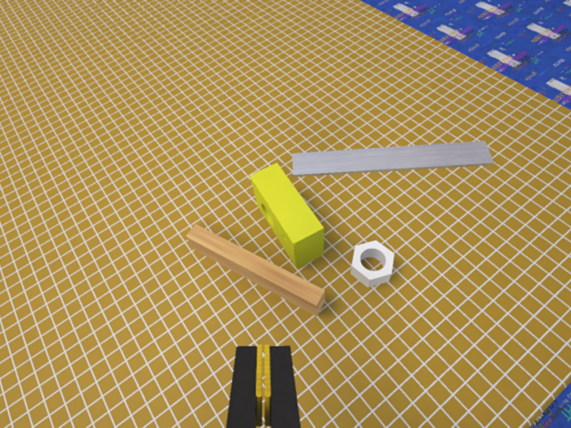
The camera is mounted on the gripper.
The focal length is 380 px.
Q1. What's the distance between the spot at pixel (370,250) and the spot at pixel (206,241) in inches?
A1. 4

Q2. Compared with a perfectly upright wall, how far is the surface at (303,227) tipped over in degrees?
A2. 90

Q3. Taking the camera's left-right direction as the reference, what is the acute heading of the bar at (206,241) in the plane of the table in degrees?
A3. 30

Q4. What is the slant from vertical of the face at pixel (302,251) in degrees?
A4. 0

